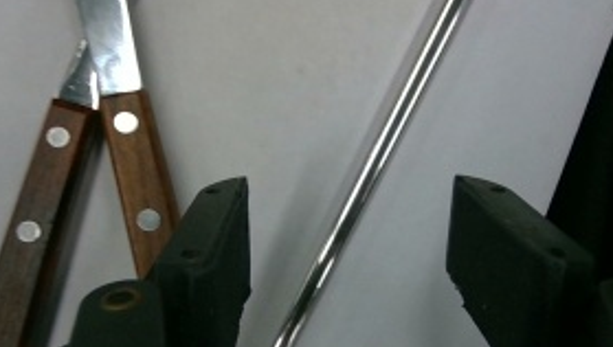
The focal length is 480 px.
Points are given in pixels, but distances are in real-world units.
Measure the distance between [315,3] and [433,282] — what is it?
9.4 centimetres

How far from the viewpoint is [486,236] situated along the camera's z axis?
0.287 feet

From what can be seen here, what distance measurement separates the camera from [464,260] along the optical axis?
0.317ft

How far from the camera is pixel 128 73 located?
0.137 meters

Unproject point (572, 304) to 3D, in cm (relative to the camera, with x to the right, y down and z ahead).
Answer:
(4.0, 2.0, 7.0)

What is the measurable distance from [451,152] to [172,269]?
10.3cm

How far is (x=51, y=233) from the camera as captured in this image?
0.429 feet

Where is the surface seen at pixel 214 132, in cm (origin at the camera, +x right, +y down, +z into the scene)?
(-2.8, -1.2, 14.4)

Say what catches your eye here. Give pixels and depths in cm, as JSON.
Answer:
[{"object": "thin polished metal rod", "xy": [374, 165], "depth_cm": 14.6}]

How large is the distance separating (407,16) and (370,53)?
0.69 inches

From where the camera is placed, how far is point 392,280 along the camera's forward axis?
14.3 cm

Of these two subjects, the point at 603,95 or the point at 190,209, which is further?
the point at 603,95

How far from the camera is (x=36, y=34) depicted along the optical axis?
5.68 inches

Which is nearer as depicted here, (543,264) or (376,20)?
(543,264)

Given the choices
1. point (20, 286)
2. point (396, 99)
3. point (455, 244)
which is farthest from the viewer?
point (396, 99)

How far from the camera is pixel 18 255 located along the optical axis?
0.129 metres

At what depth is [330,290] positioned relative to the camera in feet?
0.464

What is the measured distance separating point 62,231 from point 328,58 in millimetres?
93
